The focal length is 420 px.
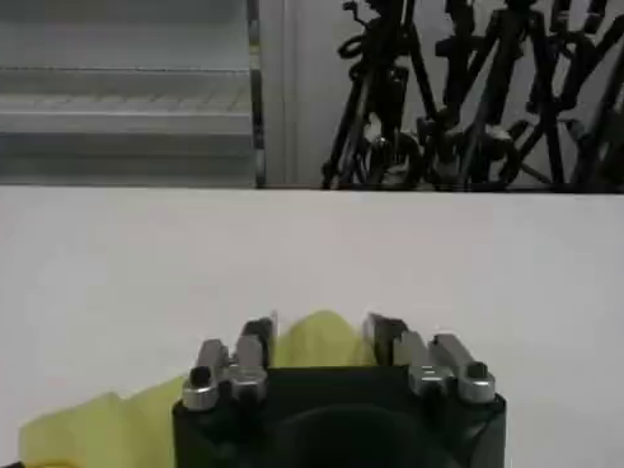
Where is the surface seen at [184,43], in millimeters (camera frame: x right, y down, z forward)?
(-307, -458, 1023)

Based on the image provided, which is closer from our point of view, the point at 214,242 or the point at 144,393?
the point at 144,393

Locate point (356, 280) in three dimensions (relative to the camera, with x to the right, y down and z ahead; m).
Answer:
(0.025, 0.026, 0.236)

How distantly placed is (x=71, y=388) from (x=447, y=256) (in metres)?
0.207

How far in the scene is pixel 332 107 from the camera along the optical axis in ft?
4.174

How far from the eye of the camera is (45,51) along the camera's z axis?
1.014 metres

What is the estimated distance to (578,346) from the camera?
0.199 meters

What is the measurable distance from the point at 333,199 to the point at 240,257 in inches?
3.62

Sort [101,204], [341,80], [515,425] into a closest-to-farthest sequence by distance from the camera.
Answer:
[515,425]
[101,204]
[341,80]

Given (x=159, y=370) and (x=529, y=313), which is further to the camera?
(x=529, y=313)

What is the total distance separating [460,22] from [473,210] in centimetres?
65.7

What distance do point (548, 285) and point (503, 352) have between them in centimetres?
6.5

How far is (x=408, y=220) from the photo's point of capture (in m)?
0.288

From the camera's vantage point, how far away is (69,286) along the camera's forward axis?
0.735ft

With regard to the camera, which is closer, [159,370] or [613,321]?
[159,370]

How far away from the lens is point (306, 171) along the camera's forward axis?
1.360 metres

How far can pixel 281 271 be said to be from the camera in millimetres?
240

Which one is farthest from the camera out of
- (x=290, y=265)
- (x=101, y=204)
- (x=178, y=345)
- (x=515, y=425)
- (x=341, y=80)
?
(x=341, y=80)

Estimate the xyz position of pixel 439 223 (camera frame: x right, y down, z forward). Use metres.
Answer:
(0.087, -0.007, 0.286)

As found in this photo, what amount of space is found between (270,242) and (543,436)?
17.1cm

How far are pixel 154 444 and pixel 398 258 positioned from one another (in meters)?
0.161

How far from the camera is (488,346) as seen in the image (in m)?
0.199

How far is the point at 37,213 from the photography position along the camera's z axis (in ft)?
0.927
